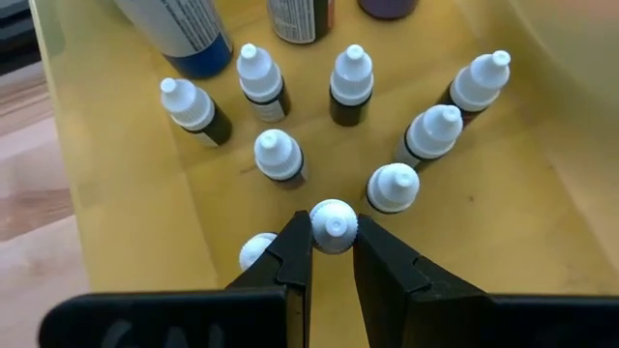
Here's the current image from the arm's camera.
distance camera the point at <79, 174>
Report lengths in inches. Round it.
6 in

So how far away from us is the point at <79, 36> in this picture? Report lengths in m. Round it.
0.18 m

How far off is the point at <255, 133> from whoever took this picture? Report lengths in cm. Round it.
16 cm

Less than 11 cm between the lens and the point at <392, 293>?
yes

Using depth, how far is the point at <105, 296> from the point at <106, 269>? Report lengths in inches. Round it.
6 in

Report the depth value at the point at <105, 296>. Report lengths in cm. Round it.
3 cm

